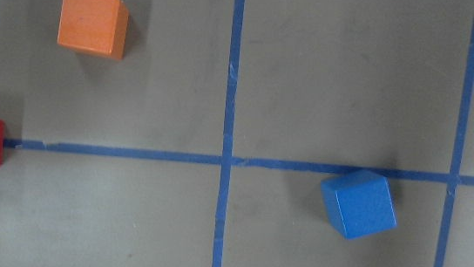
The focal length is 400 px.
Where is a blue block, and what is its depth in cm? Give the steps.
Pixel: (358, 203)
Opposite edges: (351, 173), (367, 235)
Size in pixels = √((367 − 351)² + (235 − 173)²) = 64 px
True size ≈ 6.3 cm
Depth = focal length × true size / size in pixels = 400 × 6.3 / 64 = 39.4 cm
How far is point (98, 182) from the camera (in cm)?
42.1
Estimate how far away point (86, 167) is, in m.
0.419
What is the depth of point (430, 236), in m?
0.426
